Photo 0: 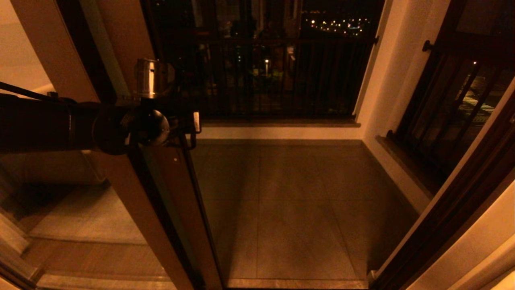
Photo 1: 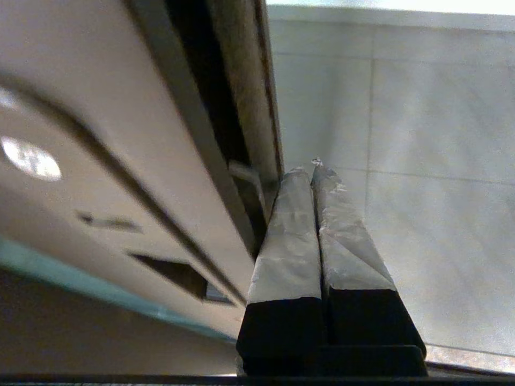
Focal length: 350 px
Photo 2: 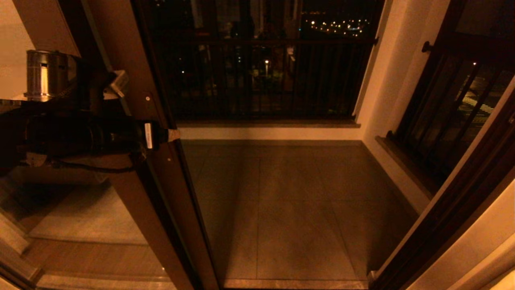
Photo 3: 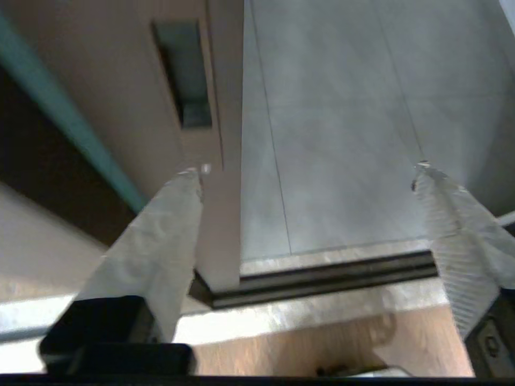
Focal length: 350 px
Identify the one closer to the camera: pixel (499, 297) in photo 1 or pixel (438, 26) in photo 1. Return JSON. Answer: {"estimate": "pixel (499, 297) in photo 1"}
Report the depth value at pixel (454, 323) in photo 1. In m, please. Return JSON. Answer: {"estimate_m": 1.02}
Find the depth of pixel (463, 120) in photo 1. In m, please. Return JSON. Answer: {"estimate_m": 1.31}
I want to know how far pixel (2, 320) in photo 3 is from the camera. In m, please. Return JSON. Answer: {"estimate_m": 1.11}
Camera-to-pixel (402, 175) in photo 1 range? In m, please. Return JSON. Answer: {"estimate_m": 1.25}
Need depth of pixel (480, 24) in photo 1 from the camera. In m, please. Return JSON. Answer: {"estimate_m": 1.46}
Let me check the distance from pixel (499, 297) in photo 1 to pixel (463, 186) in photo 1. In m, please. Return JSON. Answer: {"estimate_m": 0.39}
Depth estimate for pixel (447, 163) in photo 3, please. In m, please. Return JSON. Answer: {"estimate_m": 1.35}
